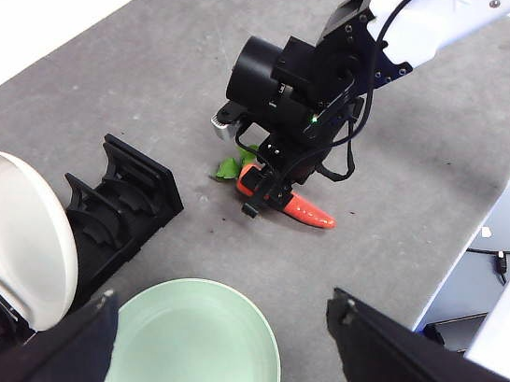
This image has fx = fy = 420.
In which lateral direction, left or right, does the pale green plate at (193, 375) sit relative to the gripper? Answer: Left.
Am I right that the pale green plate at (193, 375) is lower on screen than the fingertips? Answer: Yes.
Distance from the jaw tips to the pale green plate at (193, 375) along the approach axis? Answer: About 0.241 m.
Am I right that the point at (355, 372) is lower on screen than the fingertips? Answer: Yes.
